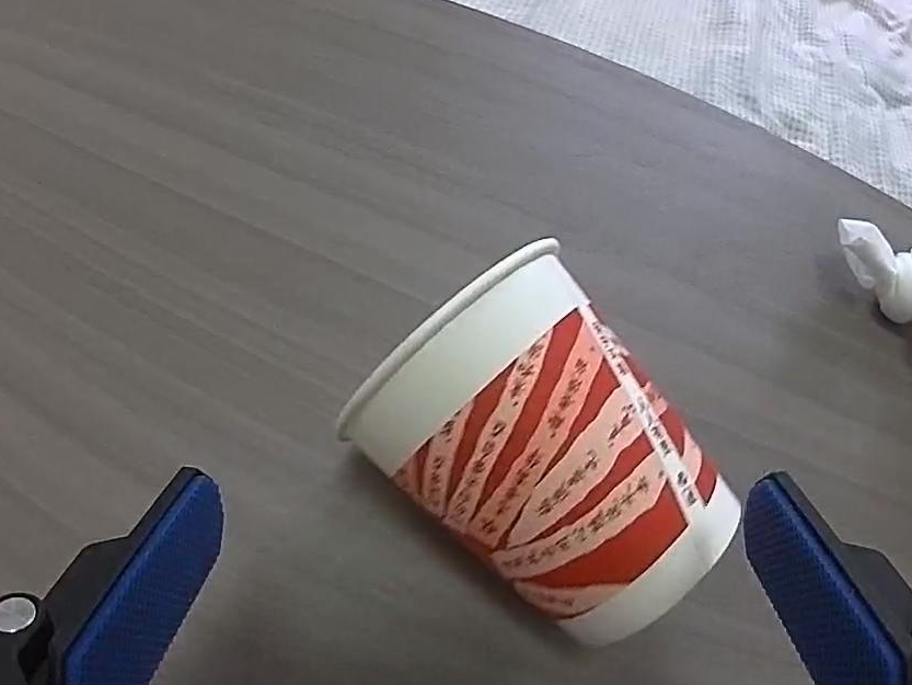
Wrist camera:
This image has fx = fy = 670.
Based on this photo, what's the distance between the grey wooden table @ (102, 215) and the red-and-white paper cup @ (551, 445)? A rough figure will do.
18 centimeters

Determine the physical width of the red-and-white paper cup. A rough figure will do.
6 centimeters

Identify whichever of the red-and-white paper cup and the grey wooden table lies farther from the camera.
the grey wooden table

